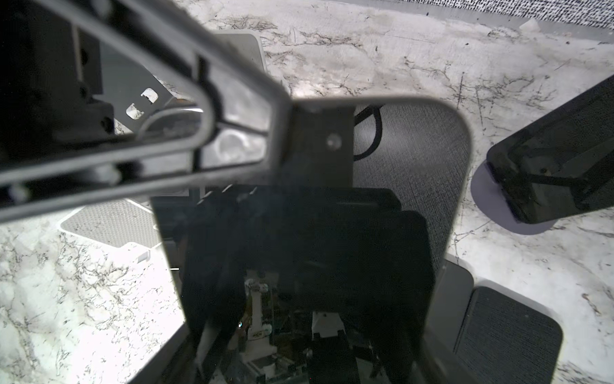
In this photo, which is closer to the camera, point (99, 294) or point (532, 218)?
point (532, 218)

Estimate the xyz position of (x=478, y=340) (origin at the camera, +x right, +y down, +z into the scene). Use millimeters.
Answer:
(158, 128, 226)

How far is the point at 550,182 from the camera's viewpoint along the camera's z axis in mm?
186

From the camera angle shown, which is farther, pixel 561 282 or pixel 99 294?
pixel 99 294

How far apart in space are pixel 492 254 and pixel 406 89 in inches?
7.99

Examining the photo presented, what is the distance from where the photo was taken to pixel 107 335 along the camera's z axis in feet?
0.942

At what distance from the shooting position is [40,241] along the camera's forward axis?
33.8 centimetres

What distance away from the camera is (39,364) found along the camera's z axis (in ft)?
0.958

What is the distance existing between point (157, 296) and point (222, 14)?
1.431 ft

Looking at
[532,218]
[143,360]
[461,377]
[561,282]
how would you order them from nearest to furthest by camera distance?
[461,377]
[532,218]
[561,282]
[143,360]

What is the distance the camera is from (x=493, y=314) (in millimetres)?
229

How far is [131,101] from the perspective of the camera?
27.1 cm

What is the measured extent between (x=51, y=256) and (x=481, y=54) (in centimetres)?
66.3

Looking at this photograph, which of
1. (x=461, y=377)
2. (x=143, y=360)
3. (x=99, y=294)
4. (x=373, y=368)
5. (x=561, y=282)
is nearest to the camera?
(x=461, y=377)

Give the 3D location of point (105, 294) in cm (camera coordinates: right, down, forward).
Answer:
(-27.5, 13.1, 30.1)

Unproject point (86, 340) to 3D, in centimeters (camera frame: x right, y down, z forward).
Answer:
(-29.1, 18.3, 29.0)

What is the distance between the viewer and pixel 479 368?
0.221 metres

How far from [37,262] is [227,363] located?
1.515 ft

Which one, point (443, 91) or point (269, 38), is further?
point (269, 38)

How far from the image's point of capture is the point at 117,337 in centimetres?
28.5

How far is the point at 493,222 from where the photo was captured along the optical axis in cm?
25.4

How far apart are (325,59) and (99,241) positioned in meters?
0.354

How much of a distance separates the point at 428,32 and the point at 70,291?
60.5 centimetres
